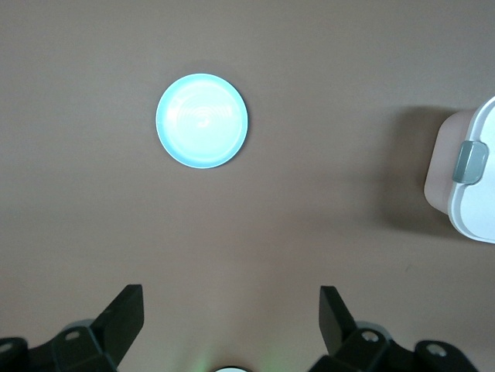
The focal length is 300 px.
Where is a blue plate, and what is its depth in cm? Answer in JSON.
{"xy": [203, 119], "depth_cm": 60.3}
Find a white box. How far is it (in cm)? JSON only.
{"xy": [472, 193], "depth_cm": 45.9}
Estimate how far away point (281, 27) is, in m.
0.571
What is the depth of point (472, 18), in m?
0.553
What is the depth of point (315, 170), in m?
0.617
